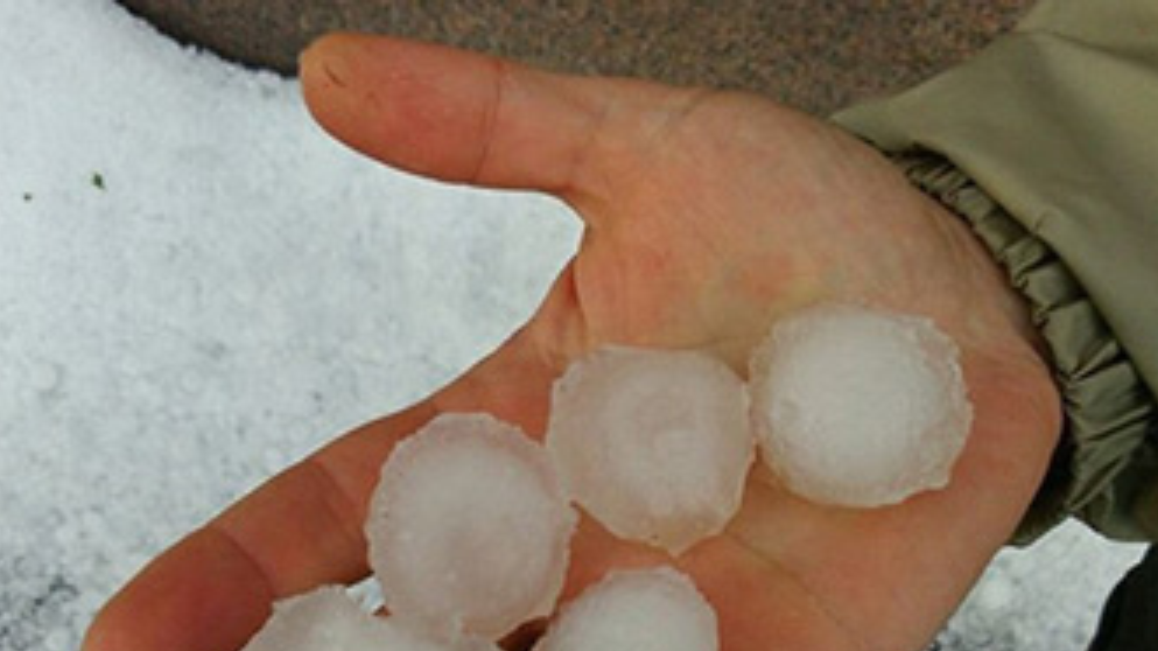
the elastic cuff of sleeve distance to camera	0.454m
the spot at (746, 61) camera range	0.680m
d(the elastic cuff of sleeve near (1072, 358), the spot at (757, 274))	0.063m
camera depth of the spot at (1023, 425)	0.458m
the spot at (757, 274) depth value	0.478m
